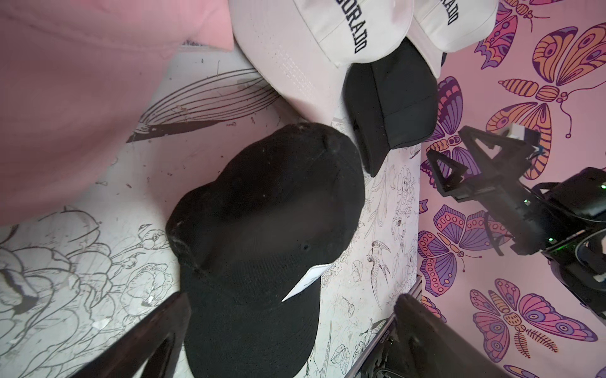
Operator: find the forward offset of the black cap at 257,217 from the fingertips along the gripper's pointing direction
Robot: Roughly 41 mm.
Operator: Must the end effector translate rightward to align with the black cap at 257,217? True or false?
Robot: False
